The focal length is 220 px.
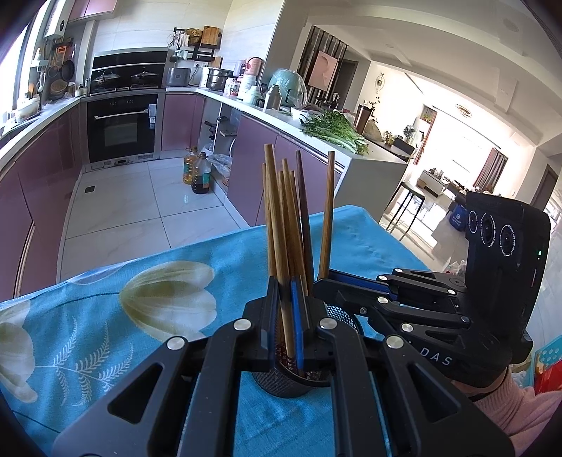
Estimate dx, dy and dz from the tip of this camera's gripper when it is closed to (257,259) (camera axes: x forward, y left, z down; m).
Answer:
(0.185, 0.038, 0.013)

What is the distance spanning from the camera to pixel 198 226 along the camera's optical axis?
138.2 centimetres

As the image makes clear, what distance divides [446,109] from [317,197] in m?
6.142

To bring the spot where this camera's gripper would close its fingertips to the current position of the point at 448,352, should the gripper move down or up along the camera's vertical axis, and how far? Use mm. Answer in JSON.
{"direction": "down", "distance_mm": 30}

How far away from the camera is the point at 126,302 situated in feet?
0.635

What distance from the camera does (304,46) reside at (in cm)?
239.0

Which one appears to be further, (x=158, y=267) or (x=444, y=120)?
(x=444, y=120)

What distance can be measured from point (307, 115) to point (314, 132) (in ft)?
0.558

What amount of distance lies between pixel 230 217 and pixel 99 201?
3.642 feet

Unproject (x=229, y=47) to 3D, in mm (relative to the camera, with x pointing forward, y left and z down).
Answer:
(1675, 575, -1927)

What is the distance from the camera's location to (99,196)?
1.276m

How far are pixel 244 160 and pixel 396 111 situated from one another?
507.8cm

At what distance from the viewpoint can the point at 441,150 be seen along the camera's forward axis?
4486 mm

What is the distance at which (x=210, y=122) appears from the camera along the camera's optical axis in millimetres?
1639

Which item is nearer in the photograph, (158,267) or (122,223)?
(158,267)

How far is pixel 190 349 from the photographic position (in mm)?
63

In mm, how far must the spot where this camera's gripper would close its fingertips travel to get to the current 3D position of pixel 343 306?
43

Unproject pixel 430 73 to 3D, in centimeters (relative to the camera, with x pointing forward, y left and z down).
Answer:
(253.1, -272.9, -286.8)

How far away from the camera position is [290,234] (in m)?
0.155

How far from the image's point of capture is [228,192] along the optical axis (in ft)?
4.968

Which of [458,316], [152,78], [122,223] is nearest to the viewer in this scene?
[458,316]

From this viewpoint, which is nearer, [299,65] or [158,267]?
[158,267]

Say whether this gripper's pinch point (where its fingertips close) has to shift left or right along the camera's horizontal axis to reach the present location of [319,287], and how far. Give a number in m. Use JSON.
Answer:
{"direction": "right", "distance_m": 0.025}

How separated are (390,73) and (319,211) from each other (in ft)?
16.211

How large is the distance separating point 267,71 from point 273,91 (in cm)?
49.2

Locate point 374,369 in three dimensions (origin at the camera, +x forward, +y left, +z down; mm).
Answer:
(63, -34, 53)

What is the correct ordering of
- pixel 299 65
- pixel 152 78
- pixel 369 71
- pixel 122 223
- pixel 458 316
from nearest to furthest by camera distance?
pixel 458 316 → pixel 122 223 → pixel 152 78 → pixel 299 65 → pixel 369 71
